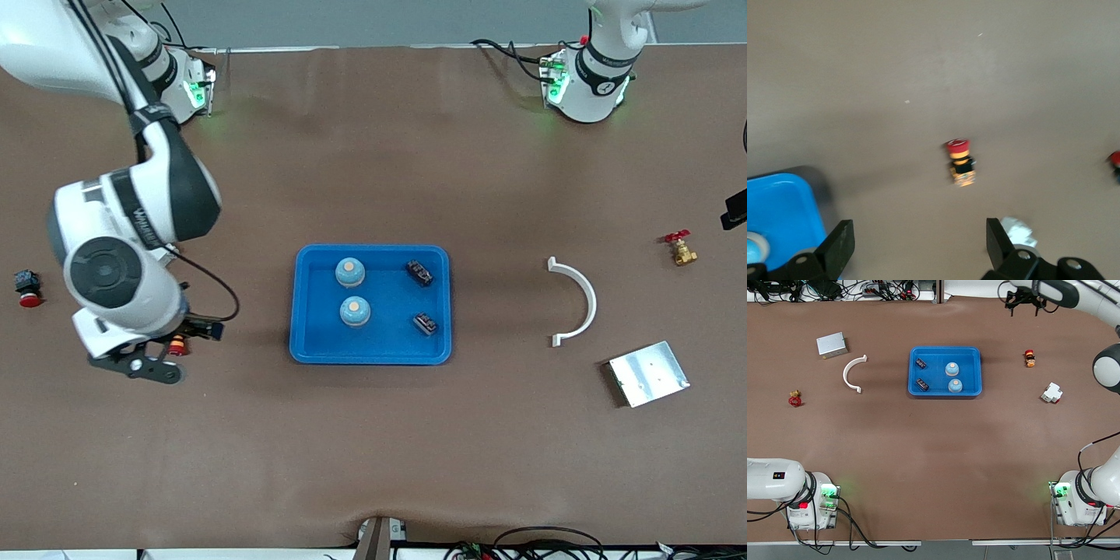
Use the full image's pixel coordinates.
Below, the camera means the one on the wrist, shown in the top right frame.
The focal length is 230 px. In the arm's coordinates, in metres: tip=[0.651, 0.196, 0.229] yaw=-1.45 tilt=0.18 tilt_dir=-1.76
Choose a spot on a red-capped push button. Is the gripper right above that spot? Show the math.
Red-capped push button: pixel (960, 161)
Going straight down, the gripper lands at: (904, 153)
Error right in the picture ≈ 0.093 m
Error up in the picture ≈ -0.013 m
Picture right, in the arm's axes = (cos(yaw), sin(yaw)) = (cos(-1.45), sin(-1.45)) = (0.121, -0.993)
Picture up, in the arm's axes = (-sin(yaw), cos(yaw)) = (0.993, 0.121)
Move = error right × picture right + error up × picture up = 0.093 × (0.121, -0.993) + (-0.013) × (0.993, 0.121) = (-0.002, -0.094) m
Goal = tip + move = (0.651, 0.196) + (-0.002, -0.094) = (0.649, 0.102) m
Distance to move = √((-0.002)² + (-0.094)²) = 0.094 m
Lined up (within 0.02 m)? 0.094 ≥ 0.02, so no
